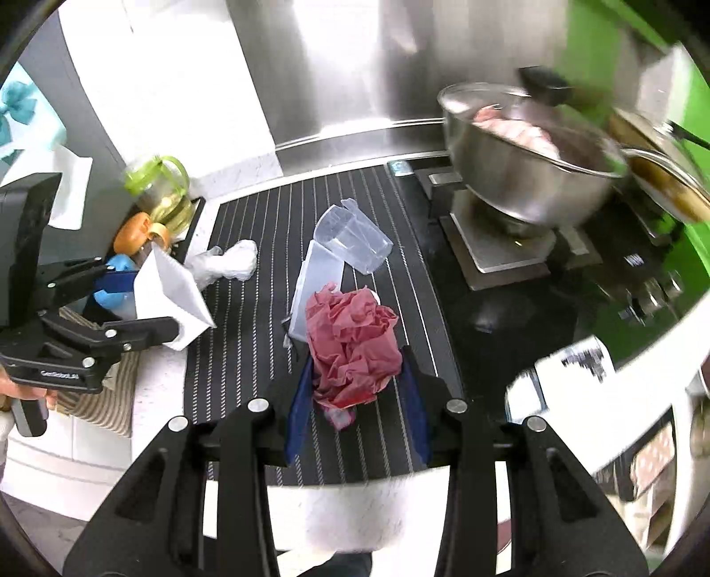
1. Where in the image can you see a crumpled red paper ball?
(353, 346)
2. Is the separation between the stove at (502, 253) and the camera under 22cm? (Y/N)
N.
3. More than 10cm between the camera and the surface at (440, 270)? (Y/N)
Y.
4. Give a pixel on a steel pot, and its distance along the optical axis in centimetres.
(524, 177), 18.5cm
